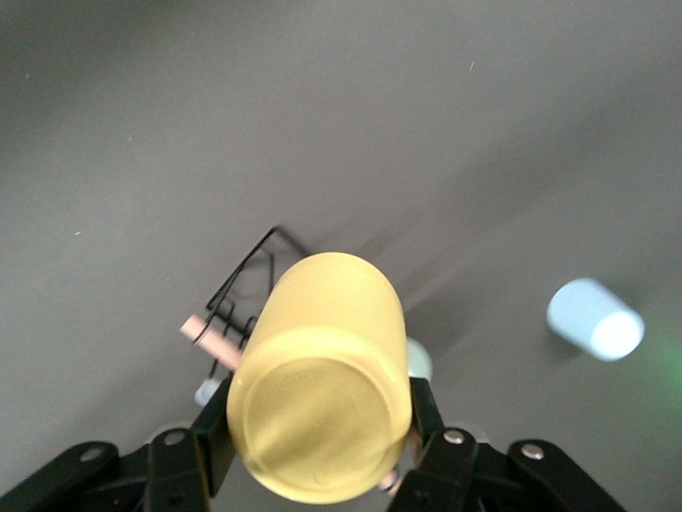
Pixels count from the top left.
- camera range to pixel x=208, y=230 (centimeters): 48.1
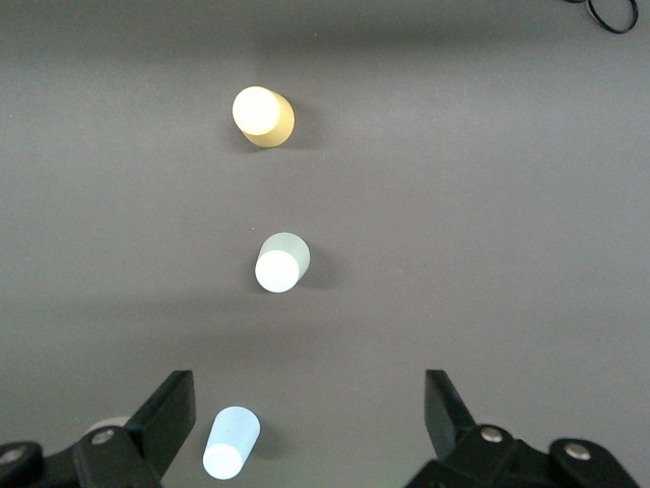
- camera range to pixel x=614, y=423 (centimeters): 63.5
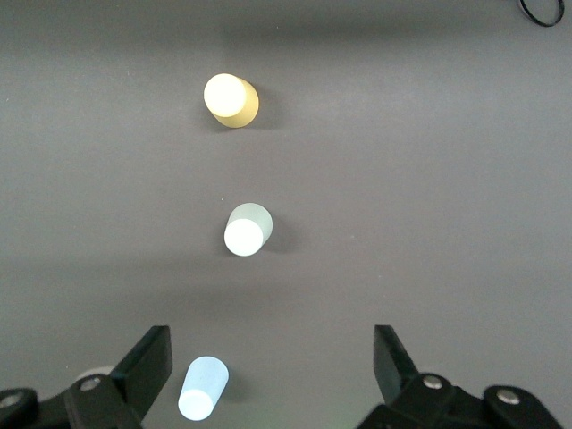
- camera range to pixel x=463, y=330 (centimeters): 62.1
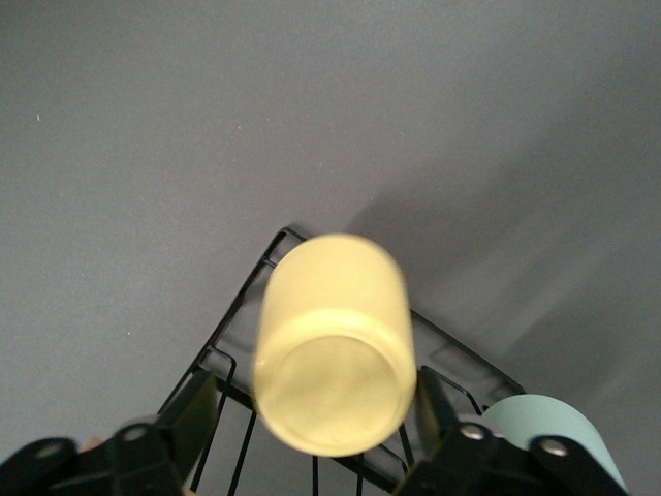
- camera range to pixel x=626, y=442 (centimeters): 32.2
